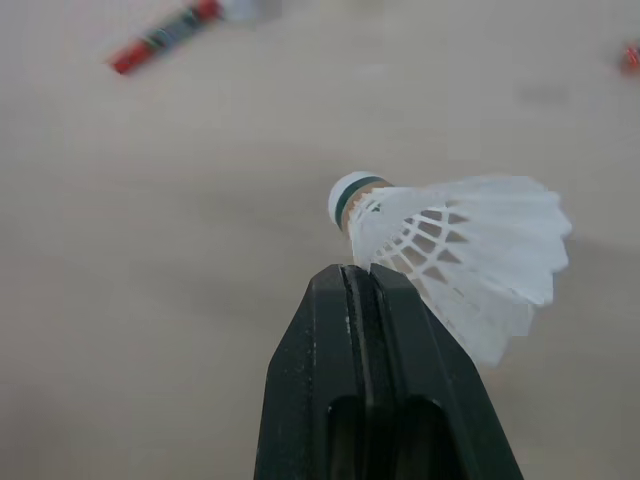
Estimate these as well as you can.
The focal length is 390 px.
> Could you work out the distance between pixel <411, 246> and the feather skirt near <450, 240>, in centimeters? Tell me briefly.
Roughly 1.4 cm.
> Please report the distance between the lens and the feather skirt near <450, 240>. Use centimeters. Answer in a sentence.
That's 14.3 cm.
> Camera-to-pixel <470, 300> range, in centimeters? Tell me briefly.
13.4 cm, roughly.
